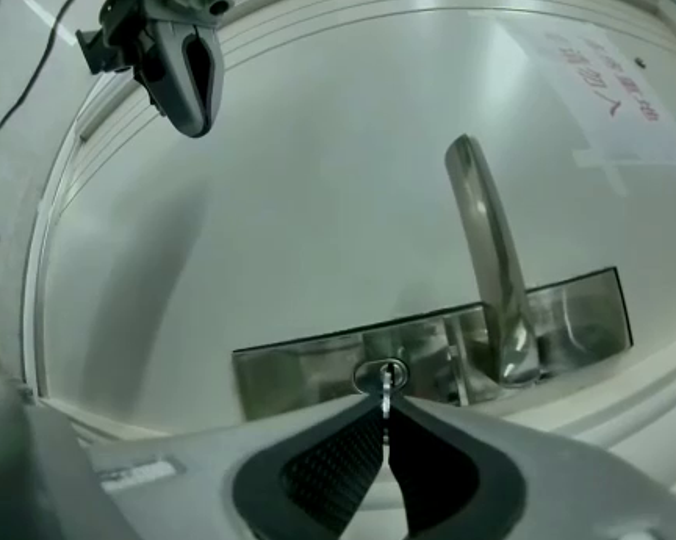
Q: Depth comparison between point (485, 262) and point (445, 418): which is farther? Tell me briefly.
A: Probably point (485, 262).
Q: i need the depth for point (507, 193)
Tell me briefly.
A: Roughly 6.2 in.
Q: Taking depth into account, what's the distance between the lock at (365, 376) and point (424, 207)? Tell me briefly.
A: That's roughly 5.4 in.
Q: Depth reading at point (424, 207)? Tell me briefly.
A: 7.0 in, roughly.
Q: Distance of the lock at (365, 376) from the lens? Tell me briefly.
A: I'd estimate 6.1 in.
